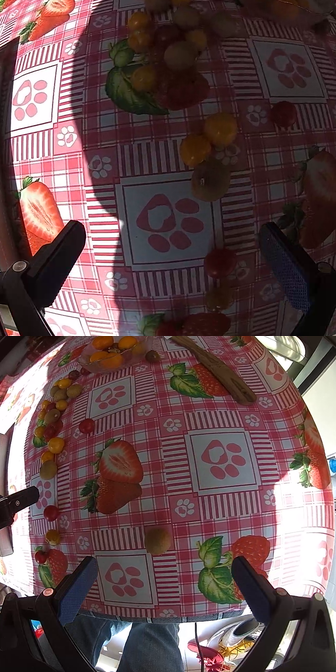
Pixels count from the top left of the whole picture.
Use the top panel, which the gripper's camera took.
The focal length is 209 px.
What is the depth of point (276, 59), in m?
0.162
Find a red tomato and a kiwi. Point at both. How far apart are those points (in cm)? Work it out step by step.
Red tomato: pixel (219, 263), depth ≈ 13.0 cm
Kiwi: pixel (210, 180), depth ≈ 13.0 cm
Offset in the image plane ≈ 5.9 cm
Depth offset = 13.0 - 13.0 = 0.0 cm
Total distance = sqrt(offset in the image plane^2 + depth offset^2) = sqrt(5.9^2 + 0.0^2) = 5.9 cm
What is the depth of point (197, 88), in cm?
15.6
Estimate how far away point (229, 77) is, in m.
0.161
